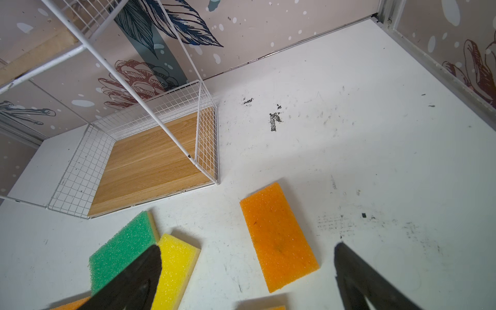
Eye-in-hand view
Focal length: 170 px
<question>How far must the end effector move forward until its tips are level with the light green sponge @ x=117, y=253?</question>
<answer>approximately 13.0 centimeters</answer>
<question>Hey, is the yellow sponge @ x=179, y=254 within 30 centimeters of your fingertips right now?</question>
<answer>yes</answer>
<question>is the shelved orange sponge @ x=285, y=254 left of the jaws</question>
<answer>no</answer>
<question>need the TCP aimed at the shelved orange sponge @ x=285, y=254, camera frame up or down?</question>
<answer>down</answer>
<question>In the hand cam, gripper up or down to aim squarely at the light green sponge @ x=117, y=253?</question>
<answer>down</answer>
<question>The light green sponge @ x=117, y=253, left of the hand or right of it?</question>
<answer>left</answer>
